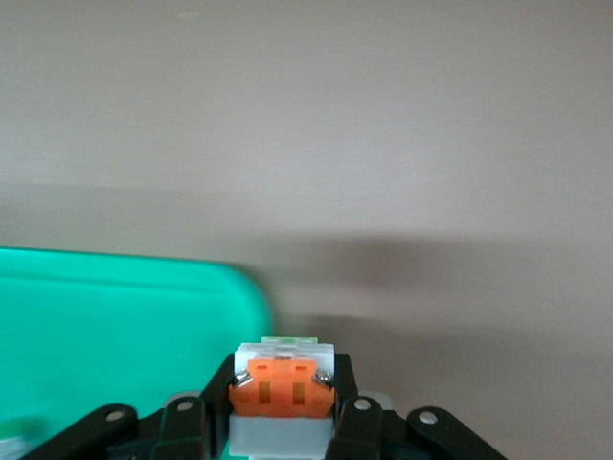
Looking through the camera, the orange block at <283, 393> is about 128 mm away.
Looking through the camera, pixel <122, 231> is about 245 mm away.
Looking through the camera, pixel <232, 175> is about 231 mm away.
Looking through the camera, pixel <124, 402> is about 256 mm away.
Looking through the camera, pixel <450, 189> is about 214 mm away.
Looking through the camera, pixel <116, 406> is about 110 mm away.
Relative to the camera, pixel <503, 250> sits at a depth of 212 mm.
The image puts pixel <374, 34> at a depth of 213 mm.
